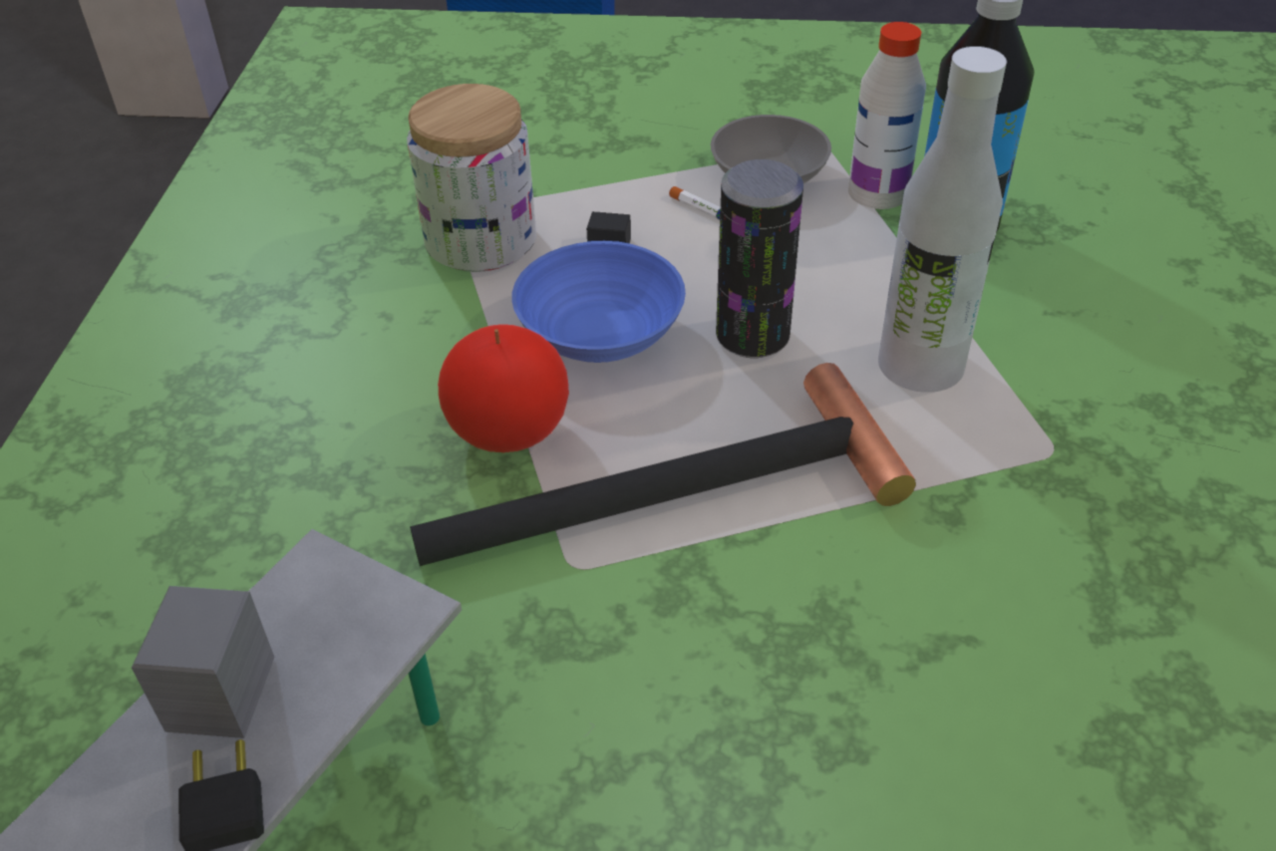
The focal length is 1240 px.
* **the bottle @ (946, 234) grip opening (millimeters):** 59
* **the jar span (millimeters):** 137
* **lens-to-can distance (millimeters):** 808
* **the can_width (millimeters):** 51
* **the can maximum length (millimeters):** 138
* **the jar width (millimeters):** 85
